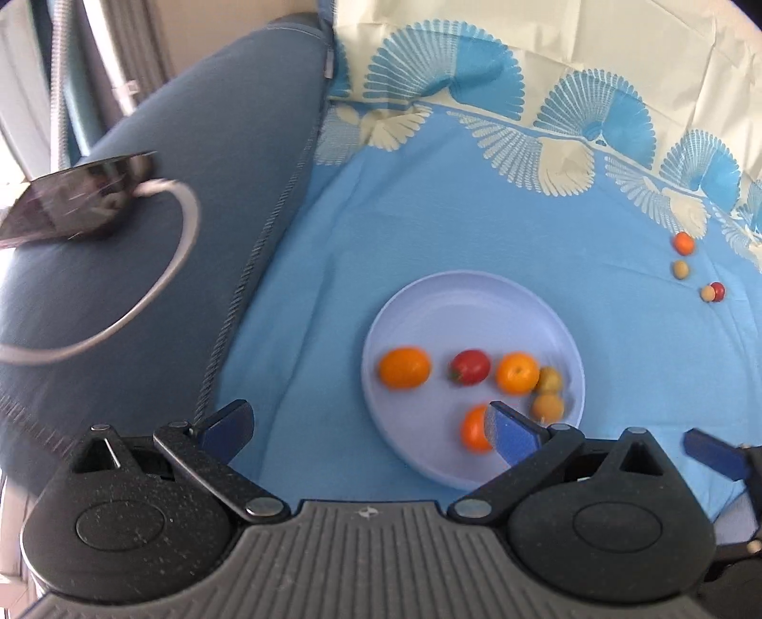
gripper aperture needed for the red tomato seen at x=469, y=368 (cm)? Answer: 3.4 cm.
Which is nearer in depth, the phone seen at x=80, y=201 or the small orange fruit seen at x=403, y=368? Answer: The phone.
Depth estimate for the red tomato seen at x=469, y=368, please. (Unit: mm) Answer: 272 mm.
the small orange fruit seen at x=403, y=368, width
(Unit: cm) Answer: 4.1 cm.
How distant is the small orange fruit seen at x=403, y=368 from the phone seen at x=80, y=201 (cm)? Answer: 26.4 cm.
